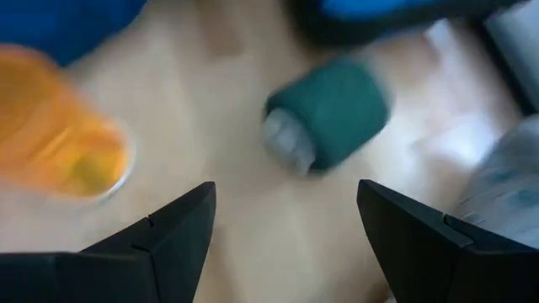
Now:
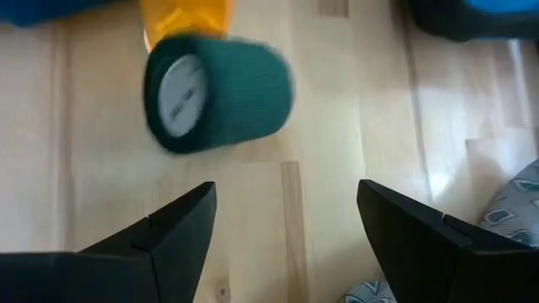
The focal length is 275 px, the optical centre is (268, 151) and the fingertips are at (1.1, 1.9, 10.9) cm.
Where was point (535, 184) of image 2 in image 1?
[500, 174]
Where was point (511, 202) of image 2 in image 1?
[481, 200]
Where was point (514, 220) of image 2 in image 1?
[487, 222]
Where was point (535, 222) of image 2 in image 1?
[505, 223]
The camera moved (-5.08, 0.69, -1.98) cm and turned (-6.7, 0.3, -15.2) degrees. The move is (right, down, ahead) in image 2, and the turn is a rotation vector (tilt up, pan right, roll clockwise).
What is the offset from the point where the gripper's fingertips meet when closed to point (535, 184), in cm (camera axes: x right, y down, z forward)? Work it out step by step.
In image 1: (500, 174)
Lens distortion: small
Without the rotation = (500, 174) rotated by (6.7, -0.3, 15.2) degrees = (484, 201)
Shift in x = 484 - 535 = -51 px
Pixels from centre = 484 - 268 = 216 px
Depth = (focal length · move right - pixels from centre · move ahead) / shift = (275 · (-5.08) - 216 · (-1.98)) / (-51) = (-1397 - (-427.68)) / (-51) = -969.32 / (-51) = 19.0 cm
Right of the camera ≈ 18.7 cm
Down from the camera ≈ 2.3 cm
Offset = (right, down, depth) - fingertips = (18.7, 2.3, 19.0) - (1.1, 1.9, 10.9) = (17.6, 0.4, 8.1) cm
If I closed now, would that point be between the fingertips? no
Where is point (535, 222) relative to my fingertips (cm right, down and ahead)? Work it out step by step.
In image 1: (505, 223)
Lens distortion: small
Without the rotation = (505, 223) rotated by (6.7, -0.3, 15.2) degrees = (472, 246)
Shift in x = 472 - 535 = -63 px
Pixels from centre = 472 - 268 = 204 px
Depth = (focal length · move right - pixels from centre · move ahead) / shift = (275 · (-5.08) - 204 · (-1.98)) / (-63) = (-1397 - (-403.92)) / (-63) = -993.08 / (-63) = 15.8 cm
Right of the camera ≈ 15.5 cm
Down from the camera ≈ 4.1 cm
Offset = (right, down, depth) - fingertips = (15.5, 4.1, 15.8) - (1.1, 1.9, 10.9) = (14.4, 2.2, 4.9) cm
If I closed now, would that point be between the fingertips? no
